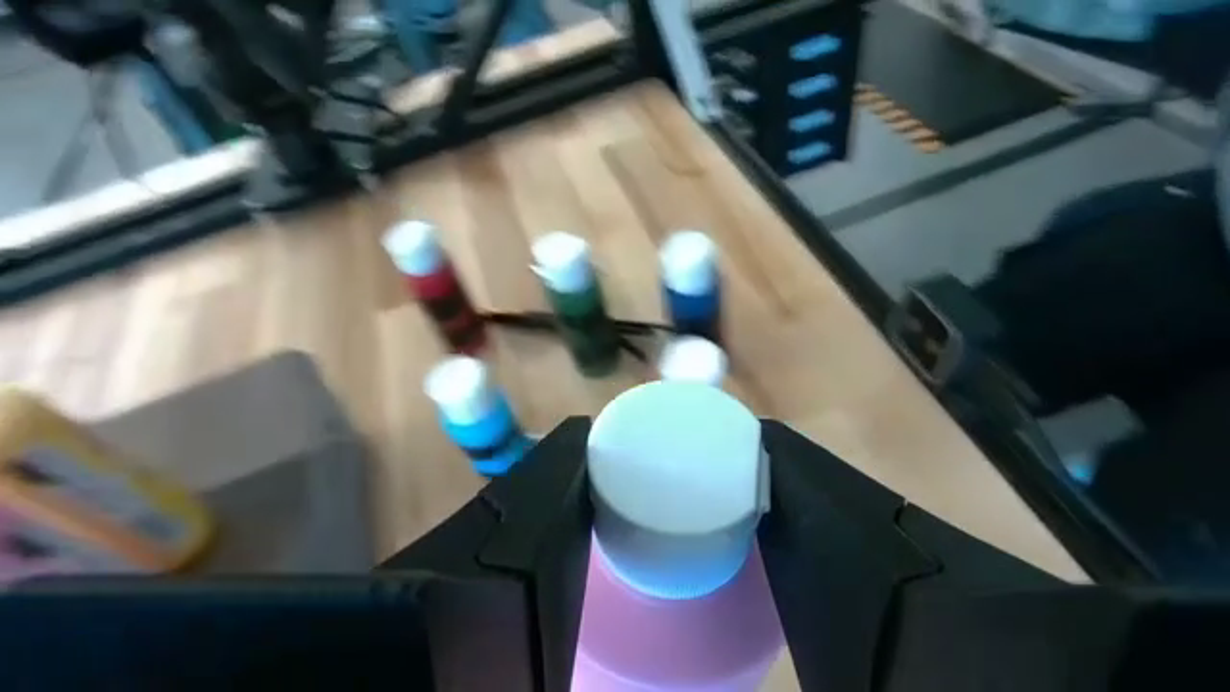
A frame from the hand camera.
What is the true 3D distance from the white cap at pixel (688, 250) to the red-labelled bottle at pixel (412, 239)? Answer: 16.9 cm.
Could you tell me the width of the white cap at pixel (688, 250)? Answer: 2.8 cm.
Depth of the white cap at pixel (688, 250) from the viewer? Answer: 31.8 cm.
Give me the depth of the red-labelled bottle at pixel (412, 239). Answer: 37.2 cm.
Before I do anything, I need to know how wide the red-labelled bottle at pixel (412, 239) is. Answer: 2.9 cm.
